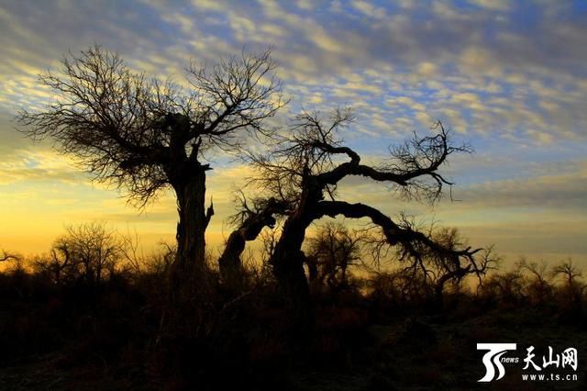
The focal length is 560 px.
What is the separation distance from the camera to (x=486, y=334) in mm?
17656

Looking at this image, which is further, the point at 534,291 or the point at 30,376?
the point at 534,291

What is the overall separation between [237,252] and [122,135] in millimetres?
5202

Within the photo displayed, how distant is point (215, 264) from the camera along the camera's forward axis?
1316 centimetres

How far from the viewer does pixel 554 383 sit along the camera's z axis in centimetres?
1324

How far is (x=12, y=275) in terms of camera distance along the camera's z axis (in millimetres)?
27469

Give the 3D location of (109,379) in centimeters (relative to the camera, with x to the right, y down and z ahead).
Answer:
(-385, 385, 1177)

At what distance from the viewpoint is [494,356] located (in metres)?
16.0

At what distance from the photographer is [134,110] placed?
1783cm

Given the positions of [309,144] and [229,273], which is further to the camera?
[309,144]

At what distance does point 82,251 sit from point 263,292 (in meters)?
18.8

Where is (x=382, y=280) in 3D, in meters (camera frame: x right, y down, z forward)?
(5.19, 4.92, 32.56)

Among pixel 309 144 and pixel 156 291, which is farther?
pixel 309 144

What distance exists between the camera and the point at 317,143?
15.8 metres

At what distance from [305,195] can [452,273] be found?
15.3 ft

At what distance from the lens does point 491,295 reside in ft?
108

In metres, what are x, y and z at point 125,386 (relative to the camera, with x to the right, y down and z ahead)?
(-3.36, 3.82, 11.21)

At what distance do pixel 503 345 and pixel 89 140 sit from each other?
1414cm

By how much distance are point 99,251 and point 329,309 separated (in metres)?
11.7

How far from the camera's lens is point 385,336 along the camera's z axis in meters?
18.4

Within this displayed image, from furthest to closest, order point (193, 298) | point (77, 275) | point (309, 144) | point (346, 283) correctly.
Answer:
point (346, 283) > point (77, 275) > point (309, 144) > point (193, 298)

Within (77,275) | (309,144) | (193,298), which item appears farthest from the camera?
(77,275)

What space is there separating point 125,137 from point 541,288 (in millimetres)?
29364
